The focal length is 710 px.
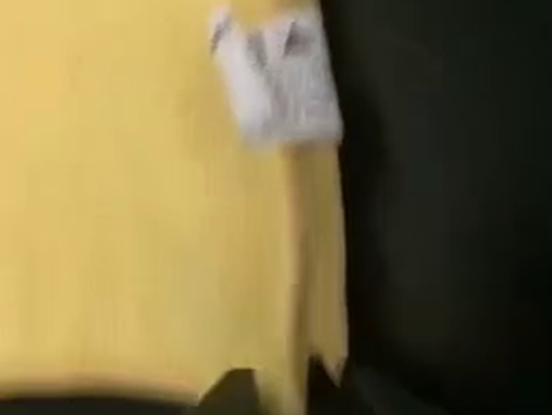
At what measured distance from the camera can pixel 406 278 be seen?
0.134 m

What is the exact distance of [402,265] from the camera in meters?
0.134

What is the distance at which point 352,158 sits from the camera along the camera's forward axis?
13.8 centimetres

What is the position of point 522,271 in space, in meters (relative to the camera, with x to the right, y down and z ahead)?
(0.044, 0.012, 0.127)

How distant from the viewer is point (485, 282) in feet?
0.424

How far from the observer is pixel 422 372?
0.128m

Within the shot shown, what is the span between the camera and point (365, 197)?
0.137m

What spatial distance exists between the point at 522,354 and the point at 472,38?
0.059 metres

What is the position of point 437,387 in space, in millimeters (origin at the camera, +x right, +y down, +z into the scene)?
(29, 33, 127)

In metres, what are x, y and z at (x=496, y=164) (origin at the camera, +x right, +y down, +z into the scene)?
(0.040, -0.007, 0.132)

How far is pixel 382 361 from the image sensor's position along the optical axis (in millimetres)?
131

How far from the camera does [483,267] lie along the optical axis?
0.426 ft

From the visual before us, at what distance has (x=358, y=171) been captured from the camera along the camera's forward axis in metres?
0.138
